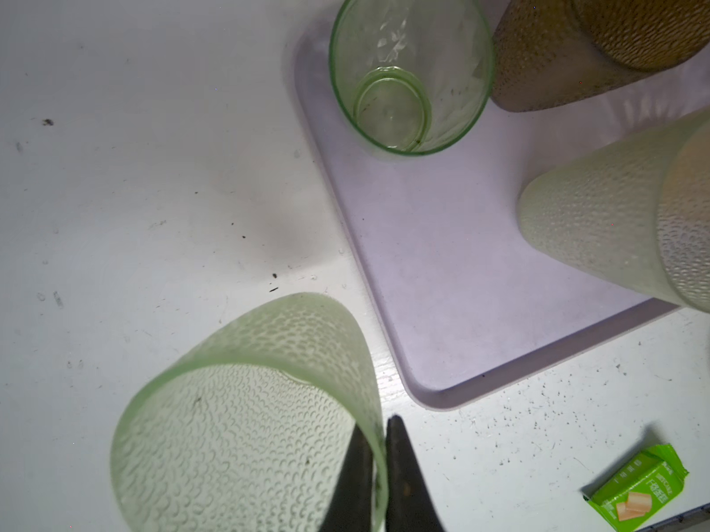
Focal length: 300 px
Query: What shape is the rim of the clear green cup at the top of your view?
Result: Round
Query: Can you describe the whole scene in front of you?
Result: I'm looking down at a white surface with some dark specks on it and a pale lilac tray holding a clear green cup, a brown cup and a pale textured cup. Another pale green textured cup is close to the camera at the bottom, next to the dark tips of my gripper. A small bright green packet lies in the lower right corner.
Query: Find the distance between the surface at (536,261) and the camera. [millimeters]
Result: Approx. 219mm
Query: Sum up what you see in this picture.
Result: Several cups are on and around a light purple tray on a white surface, with a small green packet nearby.
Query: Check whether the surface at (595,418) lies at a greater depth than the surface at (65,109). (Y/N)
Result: Y
